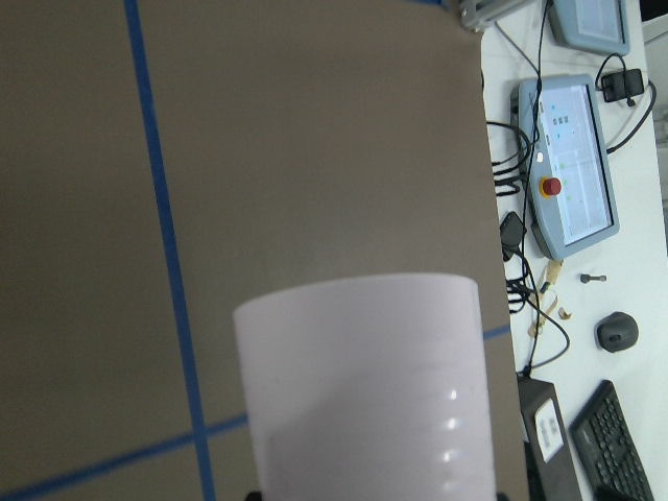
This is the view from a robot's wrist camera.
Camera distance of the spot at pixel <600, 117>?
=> Estimated at 0.932 m.
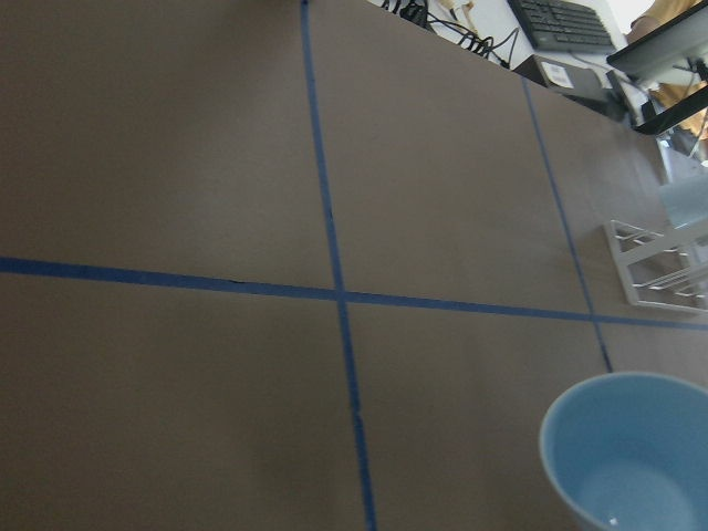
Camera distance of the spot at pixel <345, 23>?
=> Estimated at 0.605 m.
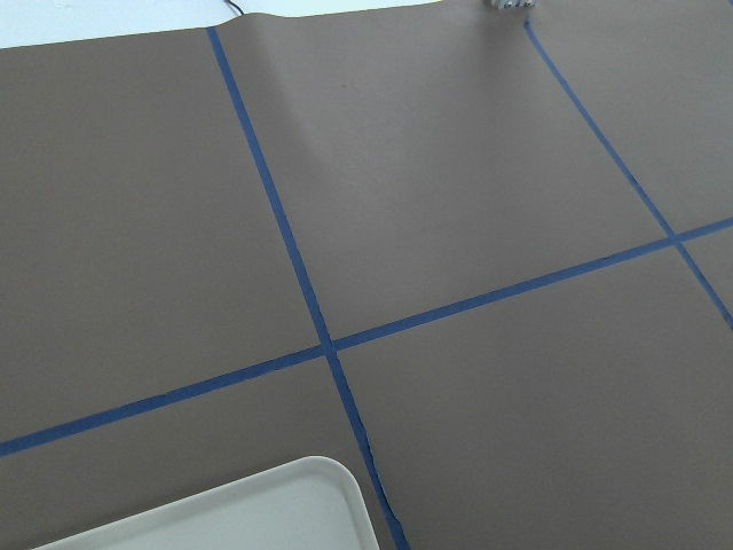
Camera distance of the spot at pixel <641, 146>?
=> Estimated at 0.634 m.
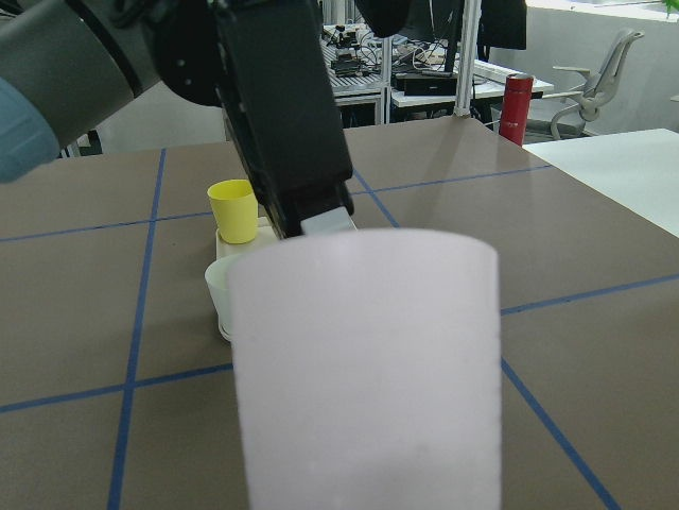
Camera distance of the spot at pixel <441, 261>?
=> Estimated at 0.149 m.
